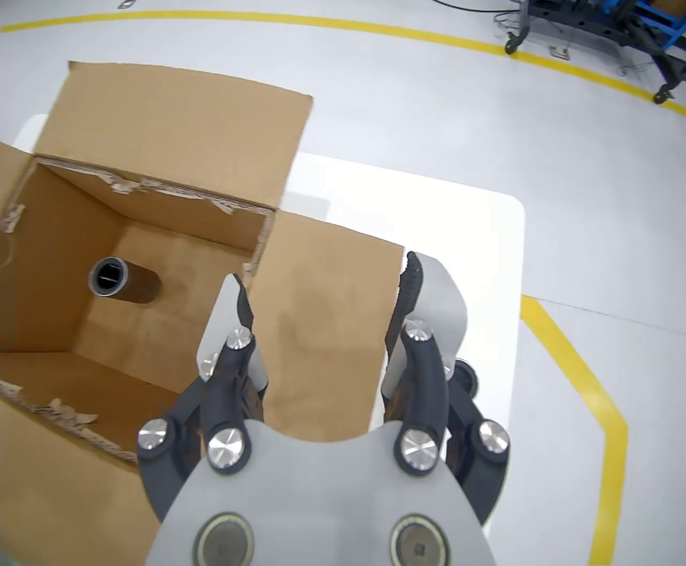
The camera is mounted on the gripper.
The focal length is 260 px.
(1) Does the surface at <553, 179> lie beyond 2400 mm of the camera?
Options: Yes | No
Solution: No
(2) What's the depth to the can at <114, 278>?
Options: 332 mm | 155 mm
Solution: 332 mm
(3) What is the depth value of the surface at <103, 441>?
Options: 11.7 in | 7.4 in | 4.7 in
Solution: 7.4 in
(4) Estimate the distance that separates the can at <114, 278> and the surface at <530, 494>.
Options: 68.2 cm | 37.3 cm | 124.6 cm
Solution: 124.6 cm
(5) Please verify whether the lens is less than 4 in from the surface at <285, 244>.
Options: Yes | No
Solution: No
